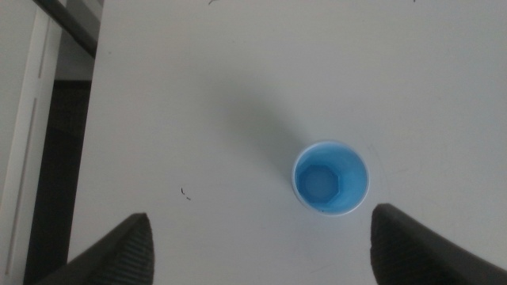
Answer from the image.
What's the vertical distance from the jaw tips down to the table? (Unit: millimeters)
286 mm
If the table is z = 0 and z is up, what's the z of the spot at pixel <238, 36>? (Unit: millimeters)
0 mm
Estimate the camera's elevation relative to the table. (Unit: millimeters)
409 mm
